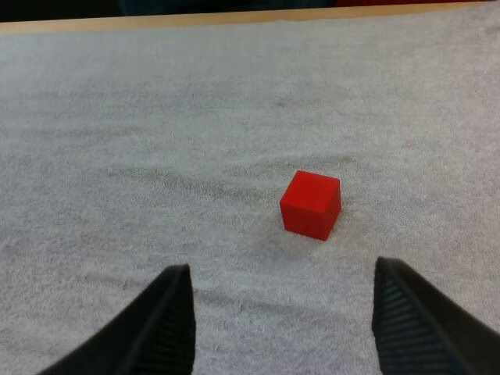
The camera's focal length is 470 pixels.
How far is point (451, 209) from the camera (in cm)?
41.3
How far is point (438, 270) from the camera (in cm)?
37.2
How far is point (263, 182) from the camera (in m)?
0.47
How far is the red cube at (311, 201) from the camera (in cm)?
40.9
